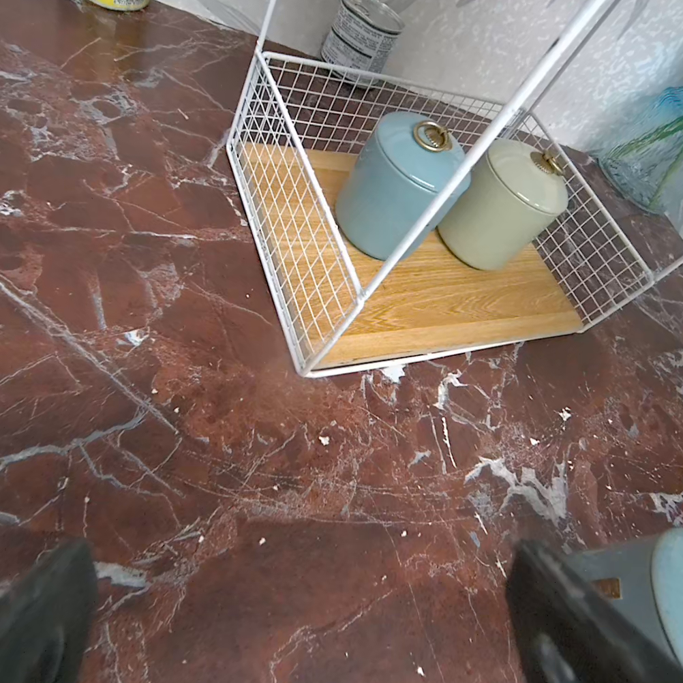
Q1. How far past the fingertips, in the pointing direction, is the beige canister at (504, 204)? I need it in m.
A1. I'd say 0.275 meters.

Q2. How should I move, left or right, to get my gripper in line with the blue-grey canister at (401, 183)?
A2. Hmm, right.

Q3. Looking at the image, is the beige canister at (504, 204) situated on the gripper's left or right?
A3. Right, I think.

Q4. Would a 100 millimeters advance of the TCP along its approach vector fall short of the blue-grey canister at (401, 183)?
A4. yes

